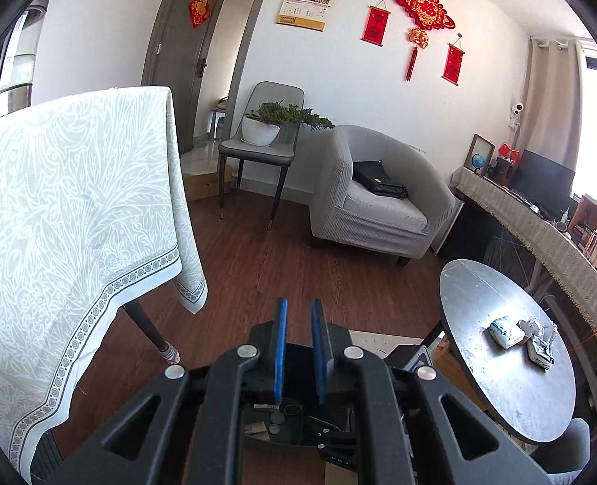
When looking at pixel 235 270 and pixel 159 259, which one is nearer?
pixel 159 259

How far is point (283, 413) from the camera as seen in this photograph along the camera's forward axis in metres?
0.558

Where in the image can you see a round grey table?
[508,357]

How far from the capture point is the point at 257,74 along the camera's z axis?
1.302 m

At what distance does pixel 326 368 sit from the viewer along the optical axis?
0.076 m

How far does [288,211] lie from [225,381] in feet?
5.216

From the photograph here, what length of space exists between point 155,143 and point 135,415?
297 mm

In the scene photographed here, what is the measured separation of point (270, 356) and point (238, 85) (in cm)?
172.8

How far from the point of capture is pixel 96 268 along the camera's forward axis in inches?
8.24

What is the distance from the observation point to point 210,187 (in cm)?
150.8

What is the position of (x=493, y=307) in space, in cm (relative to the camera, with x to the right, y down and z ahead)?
(38.2, 12.6, 34.3)

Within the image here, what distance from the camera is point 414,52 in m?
1.104

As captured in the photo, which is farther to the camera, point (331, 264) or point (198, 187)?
point (198, 187)

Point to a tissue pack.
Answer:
(506, 332)

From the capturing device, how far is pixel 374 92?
4.331ft

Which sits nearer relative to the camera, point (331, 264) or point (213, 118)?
point (331, 264)

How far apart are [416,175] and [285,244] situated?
34.40 inches

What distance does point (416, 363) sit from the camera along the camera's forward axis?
0.175 meters

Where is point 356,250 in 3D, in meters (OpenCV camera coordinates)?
(0.348, 0.045, 1.413)
